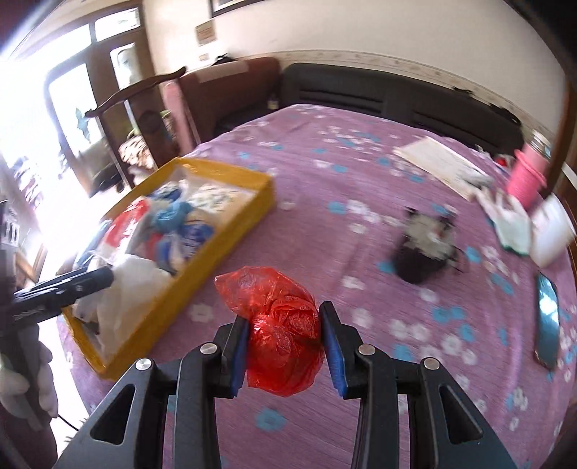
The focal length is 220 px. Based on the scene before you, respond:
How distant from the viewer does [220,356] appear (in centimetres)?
7.2

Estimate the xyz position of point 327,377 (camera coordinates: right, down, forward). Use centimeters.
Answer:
(3.7, 11.1, 16.6)

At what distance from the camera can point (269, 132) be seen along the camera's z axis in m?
0.49

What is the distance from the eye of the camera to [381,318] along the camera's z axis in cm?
19.6

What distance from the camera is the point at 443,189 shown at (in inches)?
12.47

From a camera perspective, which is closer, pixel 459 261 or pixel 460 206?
pixel 459 261

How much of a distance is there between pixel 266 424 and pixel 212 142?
52.8 cm

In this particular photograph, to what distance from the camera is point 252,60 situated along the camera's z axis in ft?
4.06

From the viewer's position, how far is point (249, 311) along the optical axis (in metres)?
0.10

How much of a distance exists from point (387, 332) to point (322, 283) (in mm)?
84

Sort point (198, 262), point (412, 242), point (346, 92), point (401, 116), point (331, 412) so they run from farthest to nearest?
point (346, 92)
point (401, 116)
point (198, 262)
point (412, 242)
point (331, 412)

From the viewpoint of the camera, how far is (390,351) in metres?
0.17

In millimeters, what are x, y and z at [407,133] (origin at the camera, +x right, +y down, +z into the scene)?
(330, -313, 472)

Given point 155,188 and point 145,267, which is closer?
point 145,267

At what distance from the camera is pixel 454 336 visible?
168mm

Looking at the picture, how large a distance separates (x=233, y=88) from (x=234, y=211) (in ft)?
4.75

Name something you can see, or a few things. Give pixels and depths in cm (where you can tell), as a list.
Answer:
- box (220, 232): 23.0 cm
- small black pouch (418, 249): 18.2 cm
- crumpled red plastic bag (281, 336): 9.2 cm
- white paper sheet (440, 162): 36.9 cm
- black sofa (397, 97): 102.2 cm
- pink cup (527, 177)

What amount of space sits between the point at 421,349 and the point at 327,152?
0.37 metres
